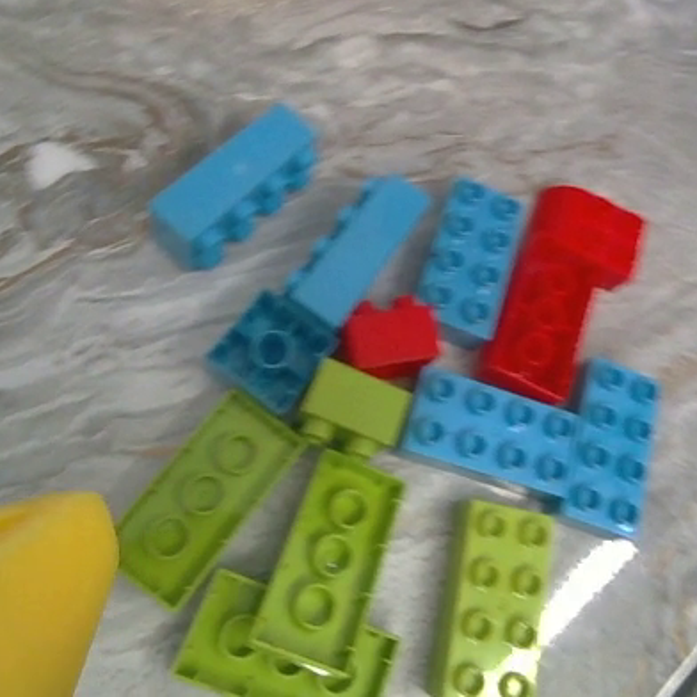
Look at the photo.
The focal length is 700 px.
Question: To widen the gap between the lime green brick at (189, 511) and the studded blue brick at (344, 265) by nudging only the studded blue brick at (344, 265), which side of the studded blue brick at (344, 265) do you touch, right or left, in the camera's view? Format: JSON
Answer: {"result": "left"}

Question: If only the left half of the picture were blacked out, would the lime green brick at (189, 511) be mostly blacked out too? Format: JSON
Answer: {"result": "yes"}

